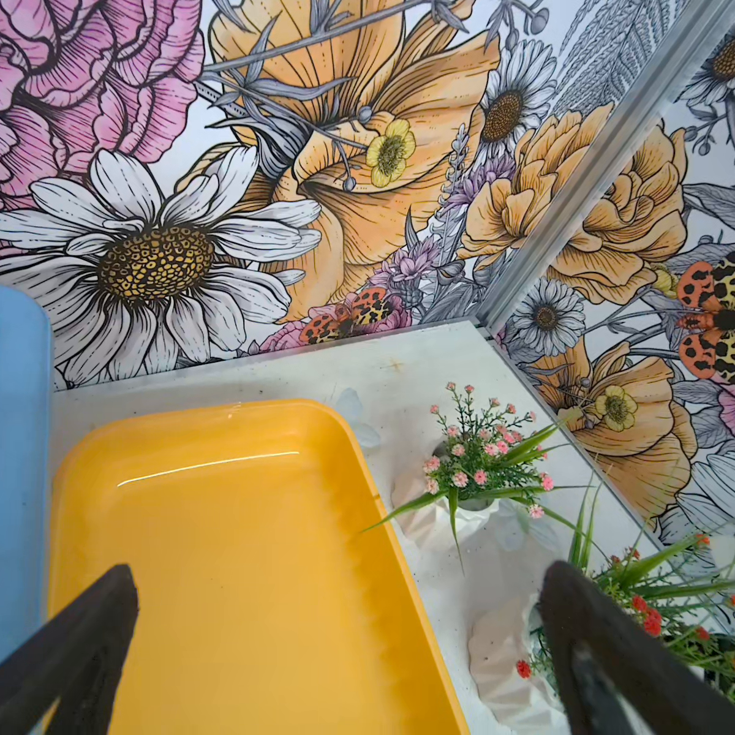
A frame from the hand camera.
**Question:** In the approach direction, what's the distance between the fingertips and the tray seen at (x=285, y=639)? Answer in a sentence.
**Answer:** The along-axis distance from the fingertips to the tray seen at (x=285, y=639) works out to 14.4 cm.

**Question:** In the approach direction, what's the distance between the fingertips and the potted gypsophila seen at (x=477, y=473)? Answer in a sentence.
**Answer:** The along-axis distance from the fingertips to the potted gypsophila seen at (x=477, y=473) works out to 21.1 cm.

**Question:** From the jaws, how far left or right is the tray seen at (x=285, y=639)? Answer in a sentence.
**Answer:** The off-center distance of the tray seen at (x=285, y=639) from the gripper centerline is 4.9 cm left.

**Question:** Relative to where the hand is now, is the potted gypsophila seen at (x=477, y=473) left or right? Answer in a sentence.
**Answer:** Relative to the end effector, the potted gypsophila seen at (x=477, y=473) falls on the right.

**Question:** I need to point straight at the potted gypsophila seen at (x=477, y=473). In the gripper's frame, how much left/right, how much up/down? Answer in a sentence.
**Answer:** To center the potted gypsophila seen at (x=477, y=473) on the tool axis, the gripper moves 11.4 cm right and 15.7 cm down.

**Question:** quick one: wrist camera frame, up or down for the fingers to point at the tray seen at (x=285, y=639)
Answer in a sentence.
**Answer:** Seen from the hand camera, aiming at the tray seen at (x=285, y=639) calls for a shift down.

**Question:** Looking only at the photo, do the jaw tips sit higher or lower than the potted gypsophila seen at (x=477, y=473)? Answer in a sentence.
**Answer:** The jaw tips are lower in the photo.

